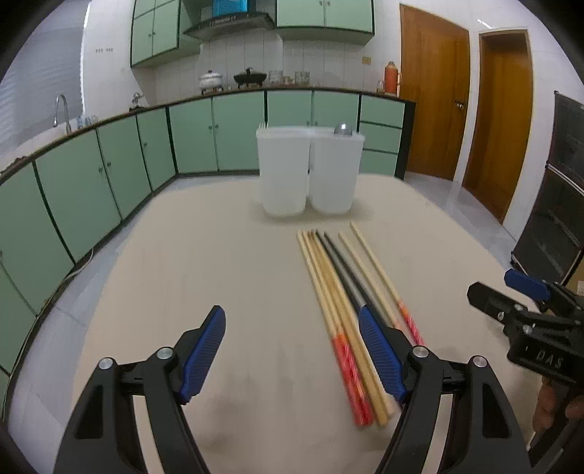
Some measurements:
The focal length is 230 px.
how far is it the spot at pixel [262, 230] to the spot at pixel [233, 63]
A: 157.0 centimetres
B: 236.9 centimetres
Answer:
B
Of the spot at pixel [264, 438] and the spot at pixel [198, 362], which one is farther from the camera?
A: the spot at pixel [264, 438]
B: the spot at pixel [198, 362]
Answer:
A
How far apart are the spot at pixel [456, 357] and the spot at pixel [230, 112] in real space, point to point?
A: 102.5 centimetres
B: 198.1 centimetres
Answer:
B
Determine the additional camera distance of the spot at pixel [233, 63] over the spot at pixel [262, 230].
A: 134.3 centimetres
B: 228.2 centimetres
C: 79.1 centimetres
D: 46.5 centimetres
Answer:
A
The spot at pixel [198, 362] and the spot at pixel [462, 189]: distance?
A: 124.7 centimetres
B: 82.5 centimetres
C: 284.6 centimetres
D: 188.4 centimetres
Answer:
C
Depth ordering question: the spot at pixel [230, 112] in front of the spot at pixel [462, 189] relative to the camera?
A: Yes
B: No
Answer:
A
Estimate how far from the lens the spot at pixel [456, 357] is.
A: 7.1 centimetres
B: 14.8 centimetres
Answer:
B
